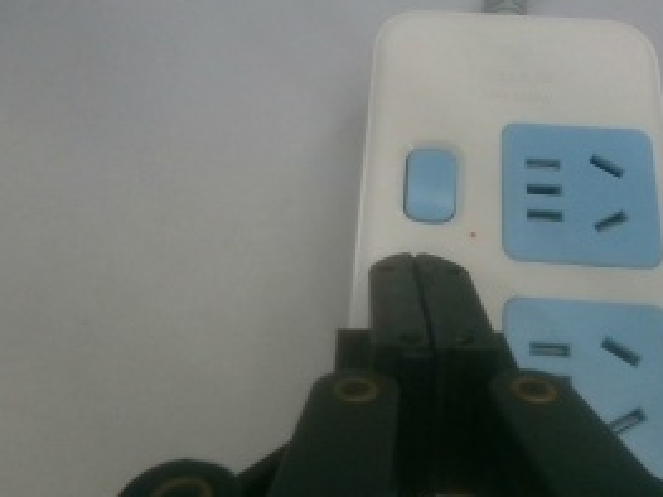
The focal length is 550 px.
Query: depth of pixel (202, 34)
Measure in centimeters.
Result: I'd estimate 17.7cm.
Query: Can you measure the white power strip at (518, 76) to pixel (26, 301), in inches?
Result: About 5.5in.
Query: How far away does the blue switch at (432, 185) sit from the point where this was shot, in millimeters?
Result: The camera is 123mm from the blue switch at (432, 185).
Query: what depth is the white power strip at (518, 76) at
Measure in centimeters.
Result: Its depth is about 13.2cm.
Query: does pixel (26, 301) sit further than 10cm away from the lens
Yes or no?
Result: yes
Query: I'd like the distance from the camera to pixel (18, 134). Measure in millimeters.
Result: Looks like 168mm.
